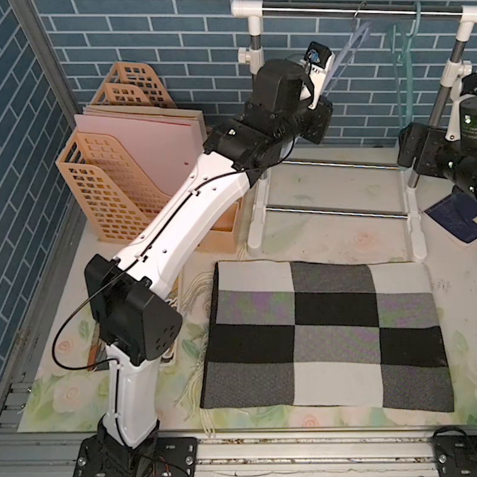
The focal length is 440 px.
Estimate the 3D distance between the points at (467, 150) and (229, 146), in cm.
28.7
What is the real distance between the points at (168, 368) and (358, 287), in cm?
41.4
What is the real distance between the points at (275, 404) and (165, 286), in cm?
43.1
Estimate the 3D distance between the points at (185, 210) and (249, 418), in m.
0.486
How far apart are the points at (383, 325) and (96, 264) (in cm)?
59.7
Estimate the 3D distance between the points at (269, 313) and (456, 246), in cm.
47.1
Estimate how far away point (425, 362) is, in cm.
84.9
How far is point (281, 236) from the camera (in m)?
1.053
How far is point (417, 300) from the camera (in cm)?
92.7
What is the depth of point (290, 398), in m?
0.801
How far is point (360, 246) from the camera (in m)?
1.037
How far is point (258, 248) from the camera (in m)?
0.996
